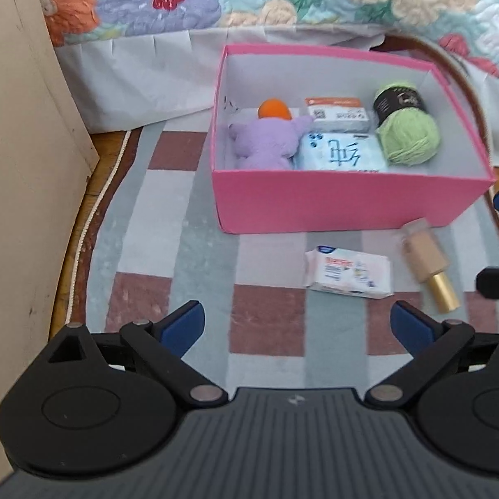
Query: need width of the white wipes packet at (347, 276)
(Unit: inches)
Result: 1.8 in
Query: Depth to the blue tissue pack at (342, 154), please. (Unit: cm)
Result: 36.7 cm
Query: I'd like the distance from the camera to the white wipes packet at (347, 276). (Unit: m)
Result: 0.294 m
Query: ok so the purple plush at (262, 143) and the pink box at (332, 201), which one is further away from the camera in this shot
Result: the purple plush
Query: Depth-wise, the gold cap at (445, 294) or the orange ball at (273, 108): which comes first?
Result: the gold cap
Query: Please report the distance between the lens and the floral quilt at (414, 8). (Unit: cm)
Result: 28.9 cm
